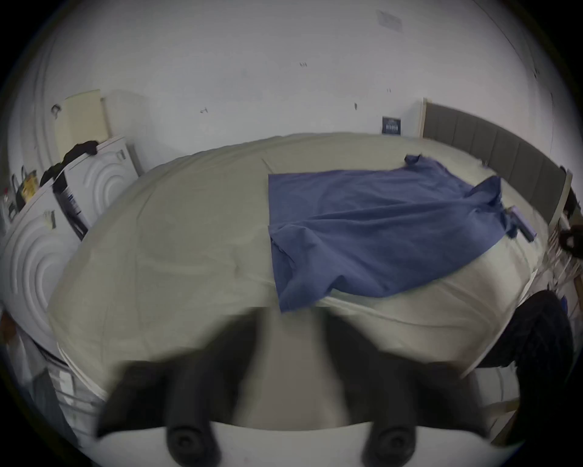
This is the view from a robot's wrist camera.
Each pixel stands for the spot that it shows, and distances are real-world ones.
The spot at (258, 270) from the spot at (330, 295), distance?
The real-world distance between the spot at (258, 270) and the spot at (330, 295) is approximately 9.9 cm.

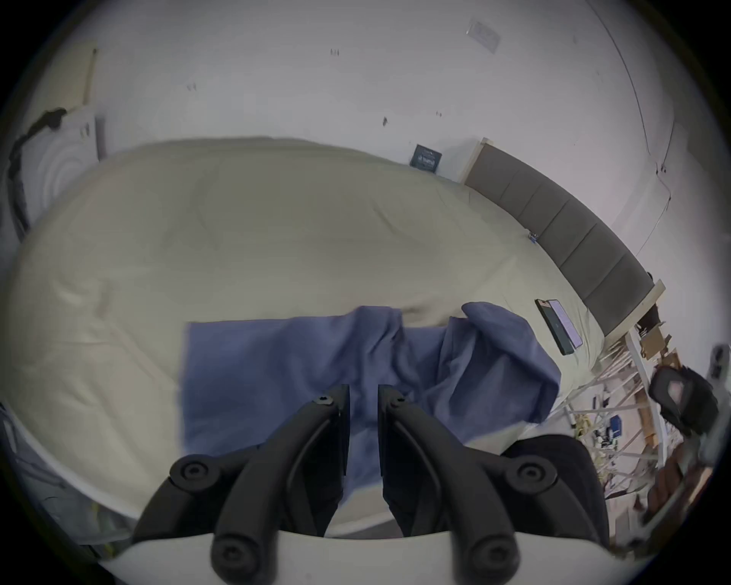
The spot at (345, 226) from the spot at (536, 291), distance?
The real-world distance between the spot at (345, 226) and the spot at (536, 291) is approximately 53.4 cm.

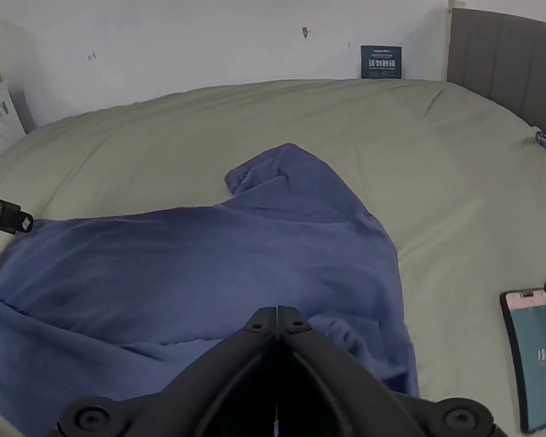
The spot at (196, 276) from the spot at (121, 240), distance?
The real-world distance between the spot at (196, 276) and the spot at (121, 240) is approximately 12.7 cm.

